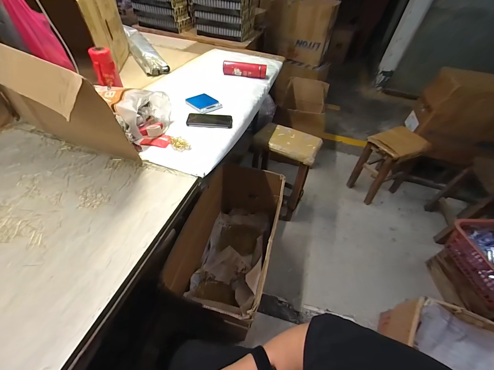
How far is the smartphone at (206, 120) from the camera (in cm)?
80.5
